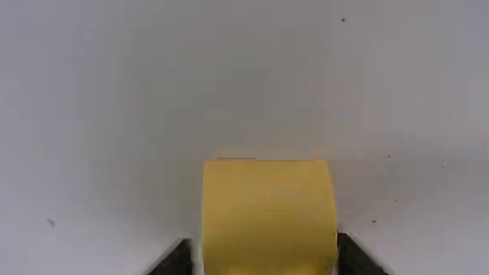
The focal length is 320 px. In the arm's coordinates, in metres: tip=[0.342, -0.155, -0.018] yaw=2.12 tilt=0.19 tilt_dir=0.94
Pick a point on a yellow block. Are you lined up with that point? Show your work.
Yellow block: pixel (270, 208)
Where the gripper would land: (265, 253)
Gap right in the picture ~ 0.001 m
Gap up in the picture ~ 0.025 m
Picture right, in the arm's axes = (cos(yaw), sin(yaw)) = (cos(2.12), sin(2.12)) = (-0.522, 0.853)
Picture up, in the arm's axes = (-sin(yaw), cos(yaw)) = (-0.853, -0.522)
Move = gap right * picture right + gap up * picture up = 0.001 * (-0.522, 0.853) + 0.025 * (-0.853, -0.522) = (-0.022, -0.012) m
New position = tip + move = (0.342, -0.155) + (-0.022, -0.012) = (0.320, -0.167) m
Length of the move = sqrt((-0.022)**2 + (-0.012)**2) = 0.025 m
Lined up (within 0.02 m)? 0.025 >= 0.02, so no
